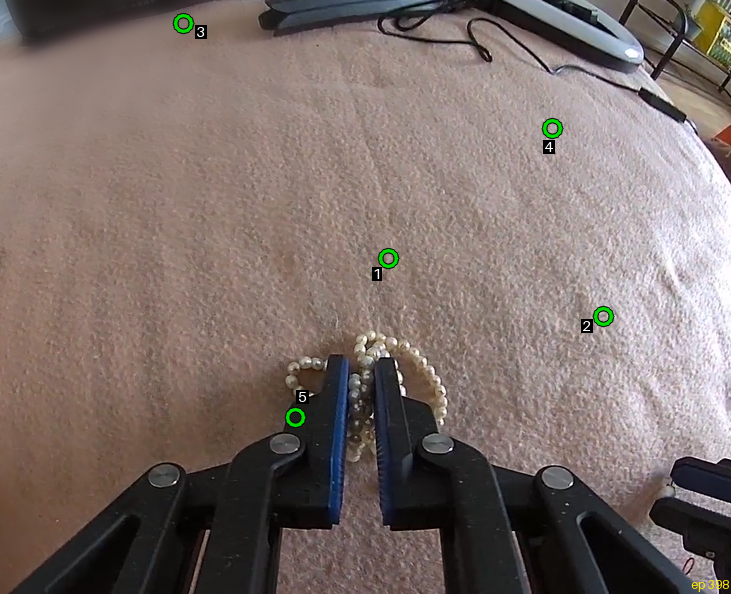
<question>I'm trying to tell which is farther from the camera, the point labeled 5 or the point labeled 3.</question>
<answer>point labeled 3</answer>
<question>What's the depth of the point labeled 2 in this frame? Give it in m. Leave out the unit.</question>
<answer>0.157</answer>
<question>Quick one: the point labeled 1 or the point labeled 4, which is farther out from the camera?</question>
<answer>point labeled 4</answer>
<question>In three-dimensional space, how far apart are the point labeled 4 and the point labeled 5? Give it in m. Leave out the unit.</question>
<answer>0.229</answer>
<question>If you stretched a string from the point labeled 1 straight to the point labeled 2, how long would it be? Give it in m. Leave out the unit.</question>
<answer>0.105</answer>
